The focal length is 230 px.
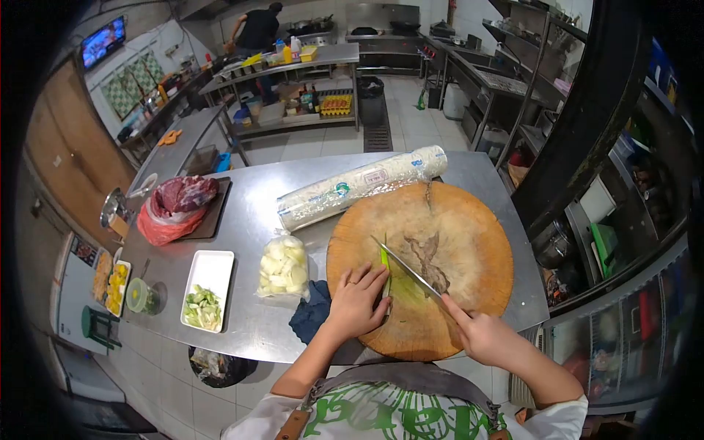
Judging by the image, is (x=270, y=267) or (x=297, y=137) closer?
(x=270, y=267)

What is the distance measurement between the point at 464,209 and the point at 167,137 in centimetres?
158.8

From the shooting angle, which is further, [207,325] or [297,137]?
[297,137]

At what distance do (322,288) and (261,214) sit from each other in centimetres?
31.2

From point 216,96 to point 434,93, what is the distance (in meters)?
2.529

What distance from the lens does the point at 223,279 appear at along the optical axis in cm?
46.7

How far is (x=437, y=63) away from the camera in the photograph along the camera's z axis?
1.732 metres

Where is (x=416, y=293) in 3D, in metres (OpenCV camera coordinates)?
(0.101, 0.130, 0.384)

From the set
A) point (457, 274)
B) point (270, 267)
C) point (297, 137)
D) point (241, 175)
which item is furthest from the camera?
point (297, 137)

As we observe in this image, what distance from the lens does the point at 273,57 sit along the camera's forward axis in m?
1.327

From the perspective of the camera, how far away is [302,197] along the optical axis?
1.653 ft

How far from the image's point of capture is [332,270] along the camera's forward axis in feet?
1.348

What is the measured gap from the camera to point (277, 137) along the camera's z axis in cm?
189.2

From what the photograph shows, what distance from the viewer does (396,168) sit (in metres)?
0.539

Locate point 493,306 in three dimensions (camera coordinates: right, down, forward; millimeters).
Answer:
(248, 159, 347)

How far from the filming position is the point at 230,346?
1.277 feet

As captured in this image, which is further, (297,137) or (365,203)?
(297,137)

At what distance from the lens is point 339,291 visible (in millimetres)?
371

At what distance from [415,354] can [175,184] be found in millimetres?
764

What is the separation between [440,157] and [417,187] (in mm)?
131

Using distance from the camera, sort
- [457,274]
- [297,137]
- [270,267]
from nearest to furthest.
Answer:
[457,274] < [270,267] < [297,137]

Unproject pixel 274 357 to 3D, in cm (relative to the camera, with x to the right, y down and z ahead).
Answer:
(-18.1, 28.7, 38.9)

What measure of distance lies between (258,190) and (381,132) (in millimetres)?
1565
